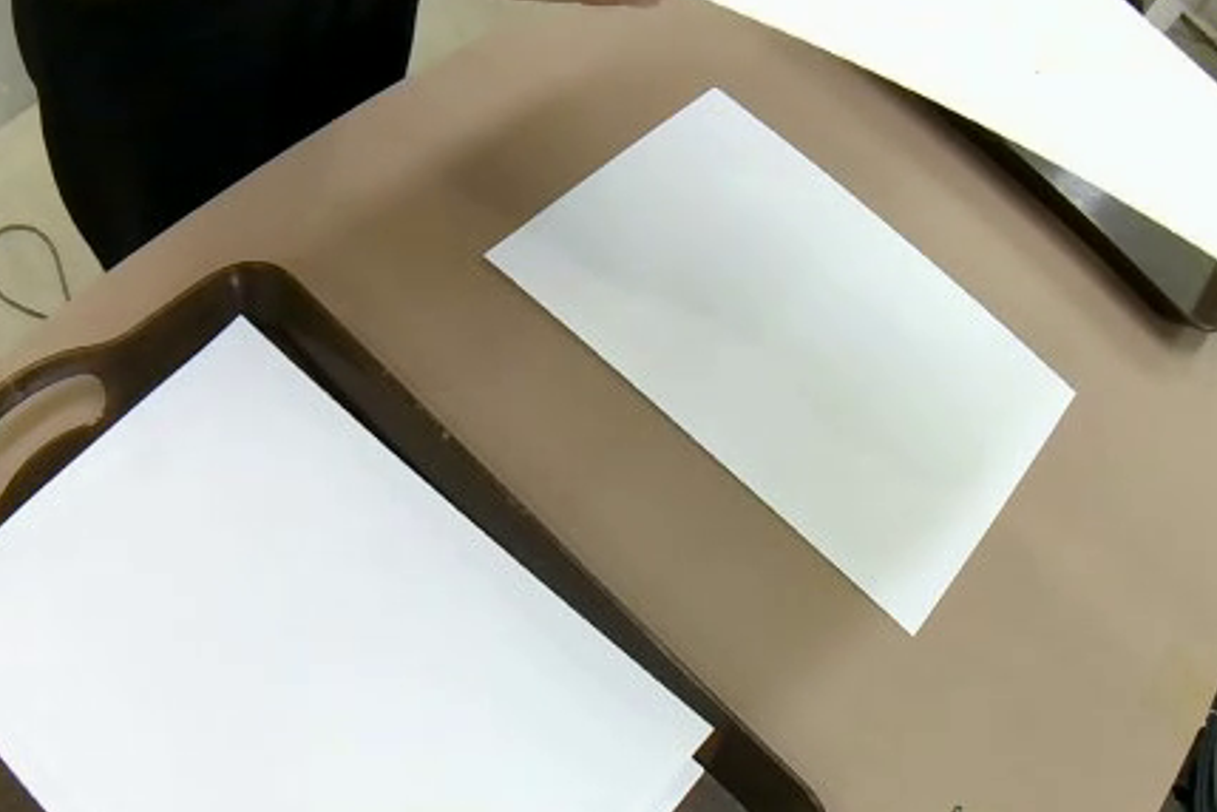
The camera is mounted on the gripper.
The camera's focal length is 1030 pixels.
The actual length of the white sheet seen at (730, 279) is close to 29.4 cm.
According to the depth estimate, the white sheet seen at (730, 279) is 55.3 cm from the camera.
